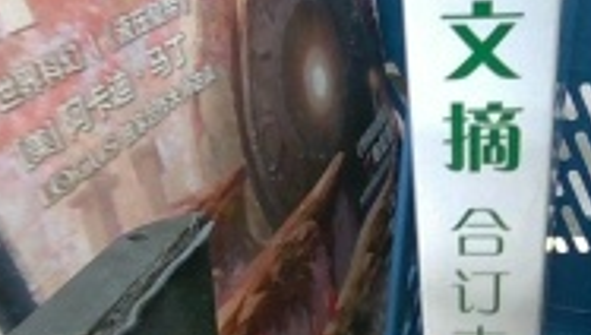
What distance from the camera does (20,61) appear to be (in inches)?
4.75

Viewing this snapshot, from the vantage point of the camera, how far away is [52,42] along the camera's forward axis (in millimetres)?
126

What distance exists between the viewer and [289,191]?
0.655ft

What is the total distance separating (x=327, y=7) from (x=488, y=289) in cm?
15.7

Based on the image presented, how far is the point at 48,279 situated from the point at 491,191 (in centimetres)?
7.9

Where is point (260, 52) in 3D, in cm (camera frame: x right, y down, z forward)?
(-0.8, -3.0, 18.8)

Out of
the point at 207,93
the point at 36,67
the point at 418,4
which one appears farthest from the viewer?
the point at 207,93

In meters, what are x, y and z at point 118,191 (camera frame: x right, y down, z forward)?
(-0.033, 0.005, 0.139)

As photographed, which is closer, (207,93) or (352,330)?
(207,93)

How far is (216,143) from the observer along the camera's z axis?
17.0 cm

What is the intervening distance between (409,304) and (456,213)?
129mm

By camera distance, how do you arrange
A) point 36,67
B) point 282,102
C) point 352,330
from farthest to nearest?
point 352,330
point 282,102
point 36,67

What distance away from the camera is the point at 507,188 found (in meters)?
0.080

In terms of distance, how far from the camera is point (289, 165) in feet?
0.656

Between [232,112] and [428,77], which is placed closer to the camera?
[428,77]

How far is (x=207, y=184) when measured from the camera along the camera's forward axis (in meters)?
0.166

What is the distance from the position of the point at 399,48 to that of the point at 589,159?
94 mm

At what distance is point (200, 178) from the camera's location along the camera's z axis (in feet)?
0.536

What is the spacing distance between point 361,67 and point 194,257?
17.5cm

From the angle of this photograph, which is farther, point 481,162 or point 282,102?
point 282,102

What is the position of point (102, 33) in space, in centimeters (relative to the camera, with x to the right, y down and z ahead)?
(-3.5, -2.5, 13.8)

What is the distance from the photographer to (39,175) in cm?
12.3

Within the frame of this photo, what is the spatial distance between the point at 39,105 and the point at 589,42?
211mm
